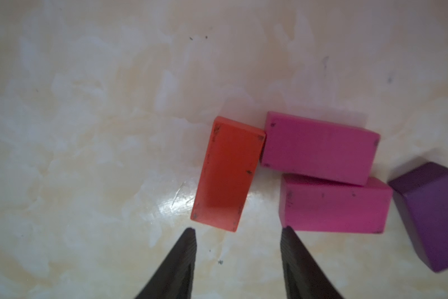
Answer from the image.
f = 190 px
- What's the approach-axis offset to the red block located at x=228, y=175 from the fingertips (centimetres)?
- Around 2.1 cm forward.
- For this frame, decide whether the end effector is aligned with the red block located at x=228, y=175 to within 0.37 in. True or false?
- false
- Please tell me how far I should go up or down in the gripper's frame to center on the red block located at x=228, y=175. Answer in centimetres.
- Go 2.0 cm up.
